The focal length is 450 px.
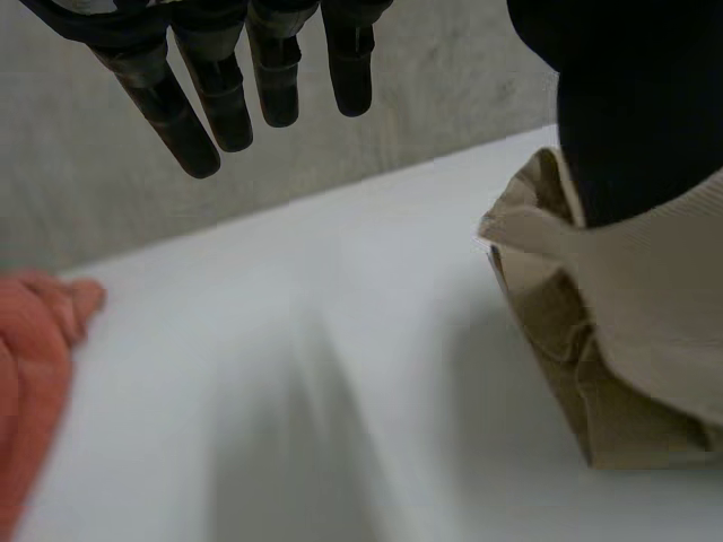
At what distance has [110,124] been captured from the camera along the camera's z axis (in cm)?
54.3

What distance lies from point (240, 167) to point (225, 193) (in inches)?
1.70

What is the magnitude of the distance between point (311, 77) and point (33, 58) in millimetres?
317

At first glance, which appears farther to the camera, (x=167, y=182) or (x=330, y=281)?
(x=167, y=182)

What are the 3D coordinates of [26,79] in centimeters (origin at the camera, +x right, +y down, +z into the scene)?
(-38.0, -22.1, 49.8)

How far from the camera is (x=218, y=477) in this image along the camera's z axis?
10.25 inches

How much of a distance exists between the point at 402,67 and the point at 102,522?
61.2 cm

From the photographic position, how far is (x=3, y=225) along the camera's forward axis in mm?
560

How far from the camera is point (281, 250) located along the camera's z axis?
20.54 inches

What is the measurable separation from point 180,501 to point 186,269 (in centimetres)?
32.8

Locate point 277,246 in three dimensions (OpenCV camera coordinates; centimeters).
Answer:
(-10.3, -3.4, 53.4)

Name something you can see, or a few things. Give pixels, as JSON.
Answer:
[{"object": "tan cloth", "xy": [633, 340]}]

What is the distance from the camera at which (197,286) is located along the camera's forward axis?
1.593 feet

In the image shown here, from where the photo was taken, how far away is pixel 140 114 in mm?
549

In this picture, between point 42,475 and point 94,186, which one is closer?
point 42,475

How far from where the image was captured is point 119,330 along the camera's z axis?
433mm

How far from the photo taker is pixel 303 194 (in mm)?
665

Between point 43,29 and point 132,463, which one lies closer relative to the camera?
point 132,463
